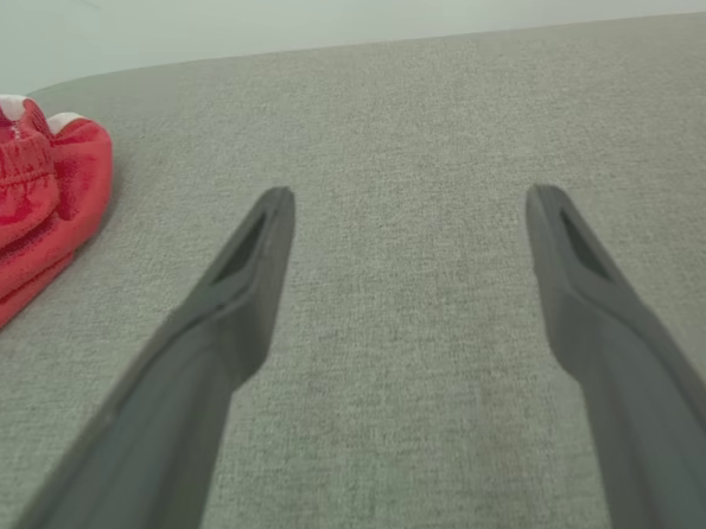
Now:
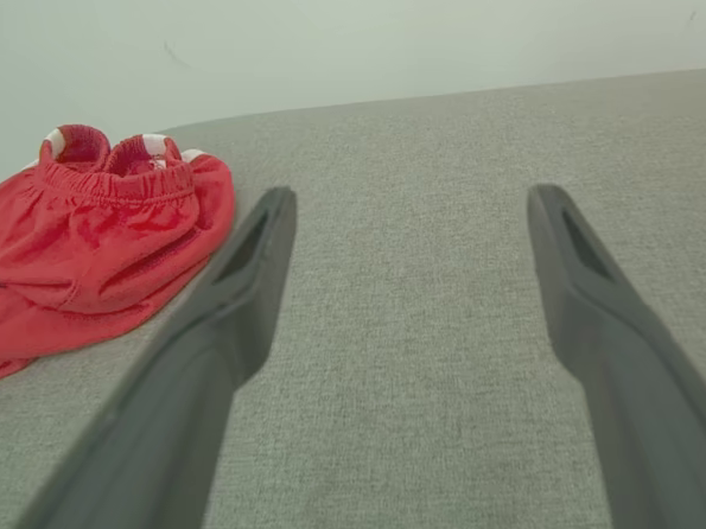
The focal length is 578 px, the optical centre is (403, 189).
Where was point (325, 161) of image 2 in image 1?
[237, 125]
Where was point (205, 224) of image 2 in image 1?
[68, 213]
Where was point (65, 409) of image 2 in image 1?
out of view
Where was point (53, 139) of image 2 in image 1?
out of view
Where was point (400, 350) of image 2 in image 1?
[302, 386]
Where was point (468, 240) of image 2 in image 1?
[399, 231]
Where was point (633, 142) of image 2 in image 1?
[604, 104]
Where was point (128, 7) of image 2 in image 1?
out of view
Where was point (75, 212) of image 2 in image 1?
out of view
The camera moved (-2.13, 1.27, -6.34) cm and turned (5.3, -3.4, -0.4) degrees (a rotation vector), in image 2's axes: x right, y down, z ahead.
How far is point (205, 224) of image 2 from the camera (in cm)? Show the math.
Match in image 1: (68, 213)
Lens distortion: small
Corrected for the turn = (68, 213) rotated by (-5.3, 3.4, 0.4) degrees = (110, 263)
Parallax in x = 110 - 205 = -95 px
Pixels from centre = 110 - 403 = -293 px
Depth = (focal length * move right - pixels from centre * move ahead) / parallax = (578 * (-2.13) - (-293) * (-6.34)) / (-95) = (-1231.14 - 1857.62) / (-95) = -3088.76 / (-95) = 32.5 cm
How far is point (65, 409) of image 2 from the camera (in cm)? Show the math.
Match in image 1: out of view, so can't triangulate
Estimated depth ~ 24.8 cm
